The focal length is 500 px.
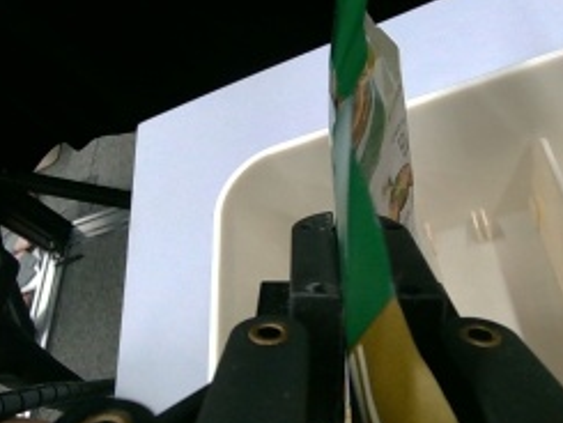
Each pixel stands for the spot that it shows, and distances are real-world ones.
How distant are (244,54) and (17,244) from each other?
2.916 ft

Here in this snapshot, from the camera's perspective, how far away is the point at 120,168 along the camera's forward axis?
150.1cm

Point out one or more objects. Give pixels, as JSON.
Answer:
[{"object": "packet", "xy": [361, 171]}]

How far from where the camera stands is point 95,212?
1.46 meters

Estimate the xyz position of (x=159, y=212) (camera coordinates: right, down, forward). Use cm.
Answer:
(-8.2, 0.1, 34.1)

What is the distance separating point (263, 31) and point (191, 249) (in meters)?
0.84

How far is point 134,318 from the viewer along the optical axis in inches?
11.95

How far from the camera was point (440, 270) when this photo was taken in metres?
0.23

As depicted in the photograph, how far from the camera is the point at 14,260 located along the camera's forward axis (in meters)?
0.39

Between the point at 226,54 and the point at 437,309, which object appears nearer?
the point at 437,309

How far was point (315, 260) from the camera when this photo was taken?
0.09 meters

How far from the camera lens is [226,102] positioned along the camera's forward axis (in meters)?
0.37

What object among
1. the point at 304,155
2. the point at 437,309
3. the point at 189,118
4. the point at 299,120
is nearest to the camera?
the point at 437,309

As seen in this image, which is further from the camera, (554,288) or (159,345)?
(159,345)

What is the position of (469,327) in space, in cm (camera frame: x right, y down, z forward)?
(2.8, 1.7, 7.3)

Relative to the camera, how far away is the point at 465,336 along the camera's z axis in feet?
0.23

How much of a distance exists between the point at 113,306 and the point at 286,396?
127.4 cm

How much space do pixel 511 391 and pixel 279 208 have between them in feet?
0.51
